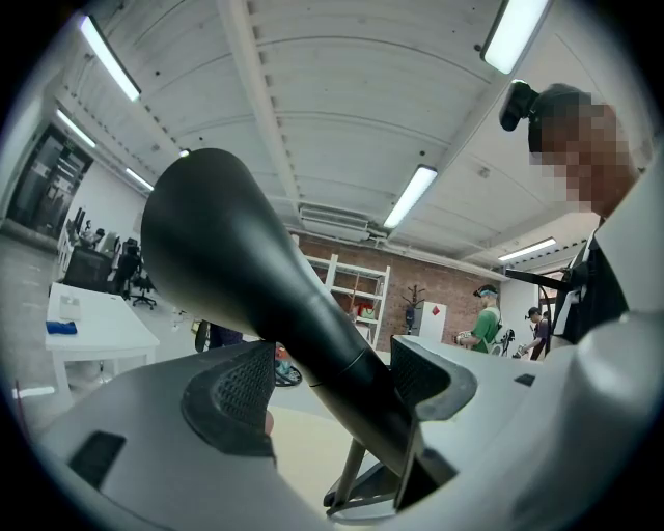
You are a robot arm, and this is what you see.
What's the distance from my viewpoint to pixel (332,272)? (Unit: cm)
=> 266 cm.
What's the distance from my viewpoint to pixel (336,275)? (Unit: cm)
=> 329 cm.
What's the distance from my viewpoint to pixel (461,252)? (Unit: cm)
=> 312 cm.
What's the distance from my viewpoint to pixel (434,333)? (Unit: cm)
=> 244 cm.
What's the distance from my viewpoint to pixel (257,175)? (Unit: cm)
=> 231 cm.
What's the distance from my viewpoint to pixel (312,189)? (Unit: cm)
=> 247 cm.
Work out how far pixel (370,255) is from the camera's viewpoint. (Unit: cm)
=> 341 cm.
